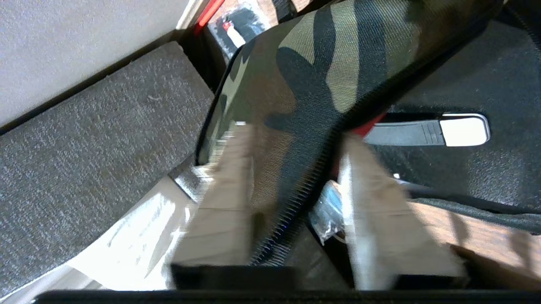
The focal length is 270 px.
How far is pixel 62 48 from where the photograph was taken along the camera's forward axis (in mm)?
368

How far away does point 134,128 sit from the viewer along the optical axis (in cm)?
60.1

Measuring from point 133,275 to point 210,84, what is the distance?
505 mm

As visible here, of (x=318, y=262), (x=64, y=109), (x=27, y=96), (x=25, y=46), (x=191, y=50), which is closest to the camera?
(x=25, y=46)

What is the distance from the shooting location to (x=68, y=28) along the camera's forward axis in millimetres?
326

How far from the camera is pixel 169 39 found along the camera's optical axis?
66.7 cm

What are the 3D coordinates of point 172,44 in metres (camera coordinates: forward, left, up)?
(0.633, 0.231, 0.255)

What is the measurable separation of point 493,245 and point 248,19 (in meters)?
0.620

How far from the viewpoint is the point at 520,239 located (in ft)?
1.382

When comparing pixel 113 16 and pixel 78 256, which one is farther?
pixel 78 256

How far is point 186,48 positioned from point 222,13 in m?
0.140

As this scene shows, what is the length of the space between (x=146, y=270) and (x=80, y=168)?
0.943ft

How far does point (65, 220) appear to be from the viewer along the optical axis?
0.543 metres

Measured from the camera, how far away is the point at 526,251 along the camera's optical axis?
0.428 meters

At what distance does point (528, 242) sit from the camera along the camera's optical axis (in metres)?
0.415

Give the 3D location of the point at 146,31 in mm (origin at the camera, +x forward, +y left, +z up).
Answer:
(540, 249, 244)

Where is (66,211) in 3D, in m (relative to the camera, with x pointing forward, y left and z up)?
(0.543, 0.413, -0.115)

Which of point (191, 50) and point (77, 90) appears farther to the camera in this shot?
point (191, 50)

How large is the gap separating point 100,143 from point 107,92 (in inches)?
4.31

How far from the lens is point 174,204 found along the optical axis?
0.681 meters

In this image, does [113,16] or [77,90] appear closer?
[113,16]

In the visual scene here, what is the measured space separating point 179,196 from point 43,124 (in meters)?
0.314

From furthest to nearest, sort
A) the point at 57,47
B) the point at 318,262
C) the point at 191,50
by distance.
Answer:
1. the point at 318,262
2. the point at 191,50
3. the point at 57,47
